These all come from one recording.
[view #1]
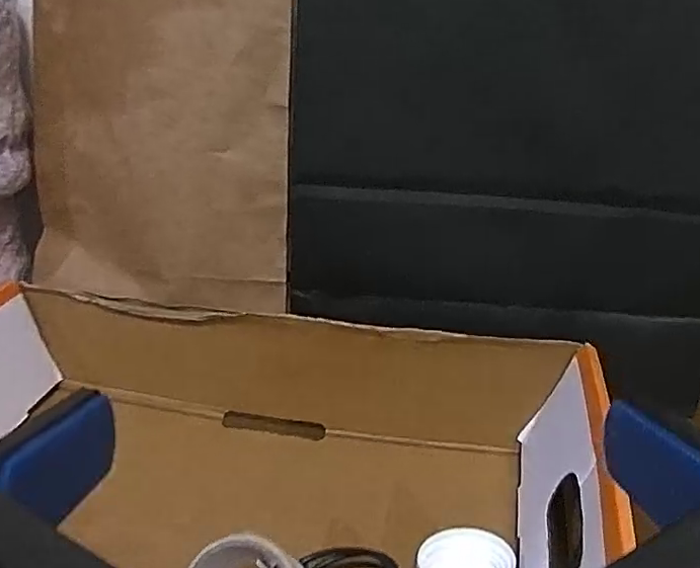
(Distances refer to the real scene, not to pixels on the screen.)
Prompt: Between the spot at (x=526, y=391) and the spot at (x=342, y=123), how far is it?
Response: 18.0 cm

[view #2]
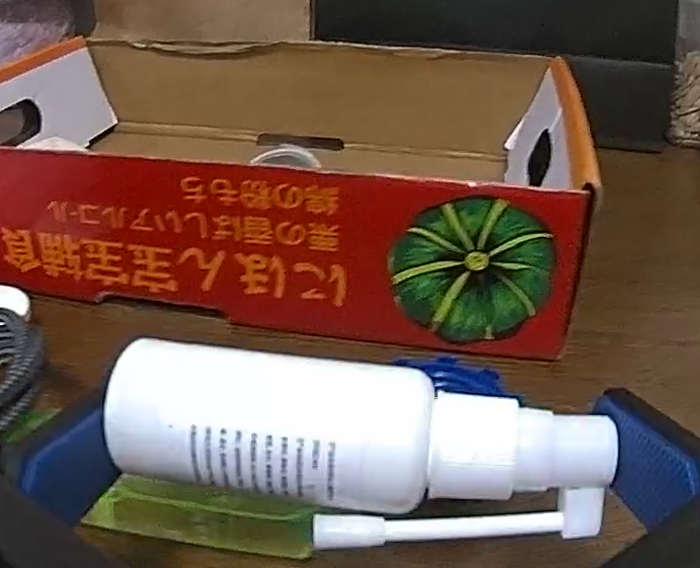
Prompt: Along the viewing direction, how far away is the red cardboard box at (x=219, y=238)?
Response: 28.6 cm

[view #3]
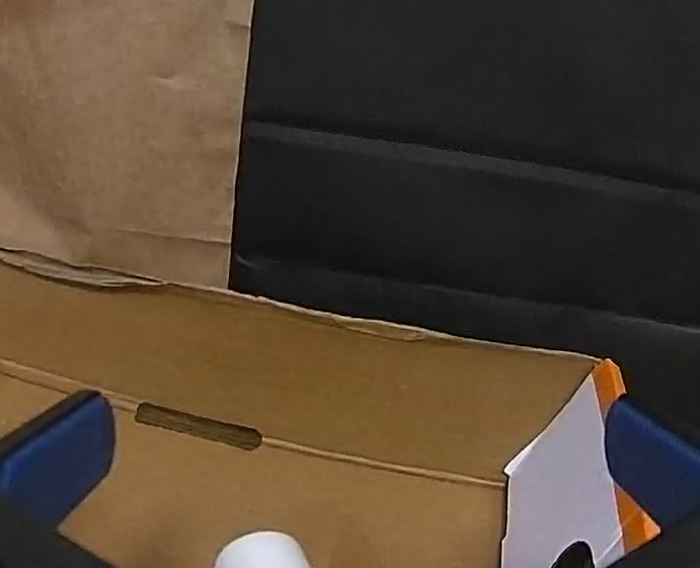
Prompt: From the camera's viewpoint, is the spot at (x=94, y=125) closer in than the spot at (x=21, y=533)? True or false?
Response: false

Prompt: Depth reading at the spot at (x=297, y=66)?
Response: 32.2 cm

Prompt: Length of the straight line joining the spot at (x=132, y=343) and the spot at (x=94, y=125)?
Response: 13.4 cm

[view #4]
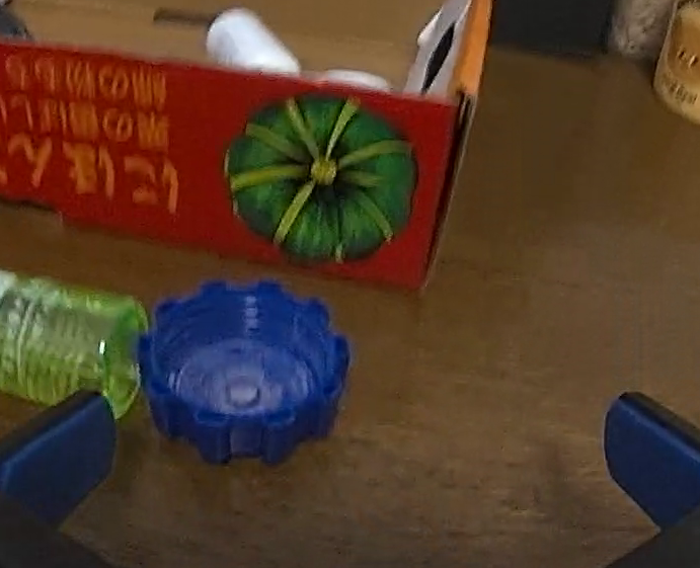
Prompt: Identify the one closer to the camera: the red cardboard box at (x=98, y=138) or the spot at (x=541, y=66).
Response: the red cardboard box at (x=98, y=138)

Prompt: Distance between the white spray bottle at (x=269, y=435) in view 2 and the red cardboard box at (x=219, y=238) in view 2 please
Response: 17.1 cm

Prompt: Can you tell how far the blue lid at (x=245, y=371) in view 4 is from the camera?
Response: 19.3 cm

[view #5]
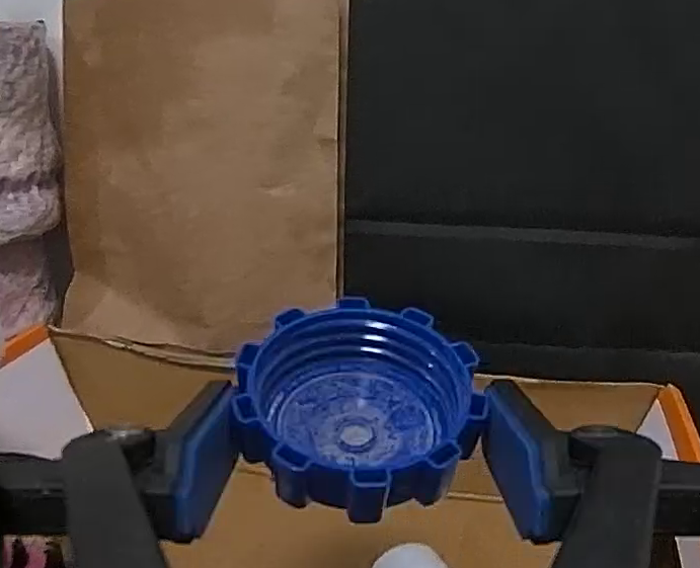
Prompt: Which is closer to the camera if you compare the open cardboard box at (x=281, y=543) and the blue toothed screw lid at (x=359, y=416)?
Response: the blue toothed screw lid

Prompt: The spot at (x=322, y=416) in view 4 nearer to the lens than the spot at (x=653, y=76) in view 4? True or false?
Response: true

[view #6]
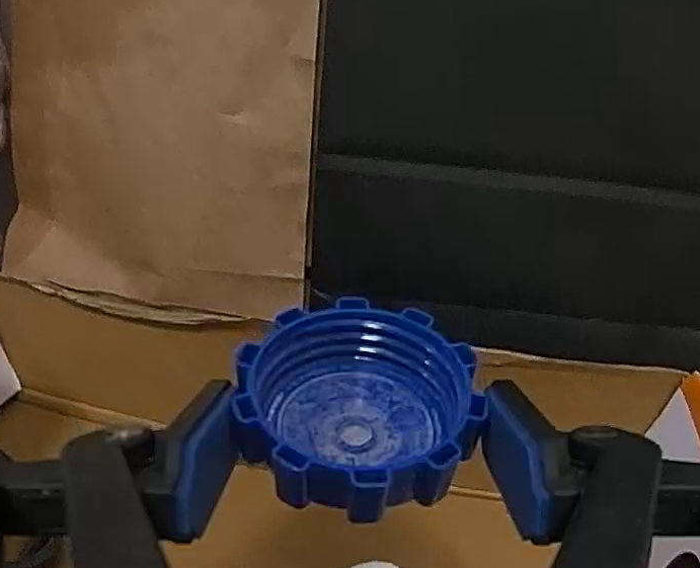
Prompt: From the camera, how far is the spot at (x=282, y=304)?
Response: 40.5 cm

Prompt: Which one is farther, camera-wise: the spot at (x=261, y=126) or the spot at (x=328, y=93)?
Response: the spot at (x=261, y=126)

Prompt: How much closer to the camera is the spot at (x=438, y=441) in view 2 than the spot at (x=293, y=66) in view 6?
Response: 25.1 cm

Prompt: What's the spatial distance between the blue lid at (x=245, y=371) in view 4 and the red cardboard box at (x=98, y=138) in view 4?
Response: 10.0 cm

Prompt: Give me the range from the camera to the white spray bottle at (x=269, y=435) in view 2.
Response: 12.5 cm

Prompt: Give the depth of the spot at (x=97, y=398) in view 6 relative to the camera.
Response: 34.9 cm

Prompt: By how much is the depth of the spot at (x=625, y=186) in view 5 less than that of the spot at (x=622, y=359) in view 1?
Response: 6.6 cm

